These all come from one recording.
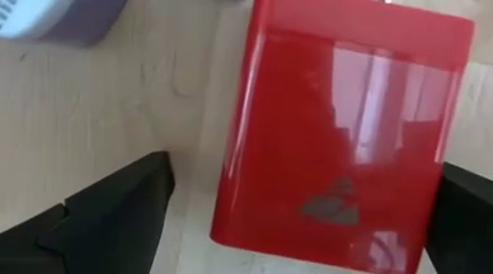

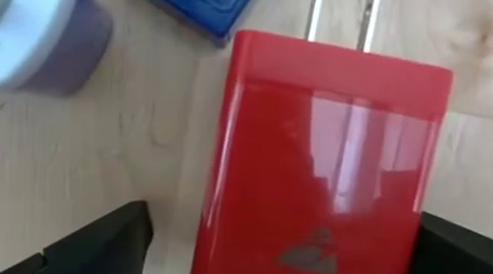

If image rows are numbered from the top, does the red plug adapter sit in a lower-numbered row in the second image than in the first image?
No

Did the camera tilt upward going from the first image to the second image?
Yes

